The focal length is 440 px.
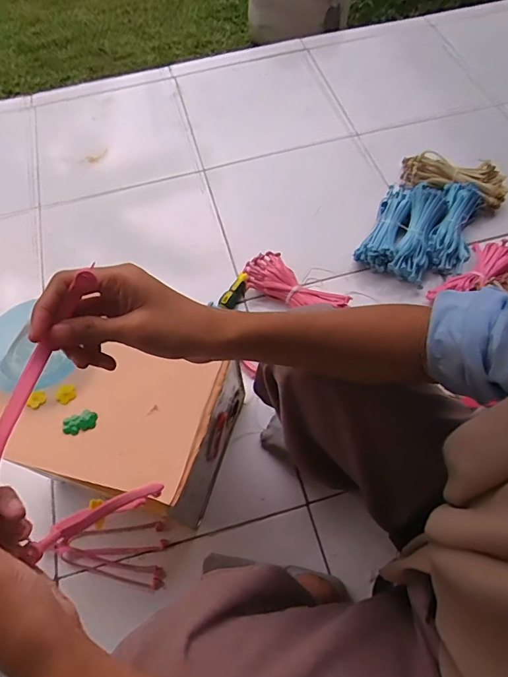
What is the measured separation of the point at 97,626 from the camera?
2.226 ft

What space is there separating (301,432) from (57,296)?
0.876 feet

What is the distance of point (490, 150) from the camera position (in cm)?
123.1

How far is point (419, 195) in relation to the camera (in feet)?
2.927

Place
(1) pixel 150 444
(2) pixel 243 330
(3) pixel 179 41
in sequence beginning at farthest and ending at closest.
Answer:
(3) pixel 179 41
(1) pixel 150 444
(2) pixel 243 330

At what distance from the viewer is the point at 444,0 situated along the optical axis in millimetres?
1725

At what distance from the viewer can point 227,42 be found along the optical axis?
1768 mm

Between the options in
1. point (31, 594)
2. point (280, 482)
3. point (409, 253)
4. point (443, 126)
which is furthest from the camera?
point (443, 126)

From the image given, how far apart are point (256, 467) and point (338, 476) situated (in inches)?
10.28

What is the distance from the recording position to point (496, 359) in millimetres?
311

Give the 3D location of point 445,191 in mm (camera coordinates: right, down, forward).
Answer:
(394, -302, 913)

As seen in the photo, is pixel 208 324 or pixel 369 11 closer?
pixel 208 324

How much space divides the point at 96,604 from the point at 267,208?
95.0 centimetres

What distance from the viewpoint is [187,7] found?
1.794m

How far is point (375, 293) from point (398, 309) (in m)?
0.563

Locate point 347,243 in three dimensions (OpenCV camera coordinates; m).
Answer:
(0.261, -0.265, 1.244)

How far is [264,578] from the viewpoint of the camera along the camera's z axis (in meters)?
0.411

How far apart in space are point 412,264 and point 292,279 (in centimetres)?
23.0

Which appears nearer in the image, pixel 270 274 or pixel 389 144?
pixel 270 274

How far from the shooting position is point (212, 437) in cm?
63.9

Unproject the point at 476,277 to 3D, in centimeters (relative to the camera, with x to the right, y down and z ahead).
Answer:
(40.8, -11.2, 81.6)

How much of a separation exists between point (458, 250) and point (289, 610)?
71.2 centimetres

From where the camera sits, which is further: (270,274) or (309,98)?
(309,98)
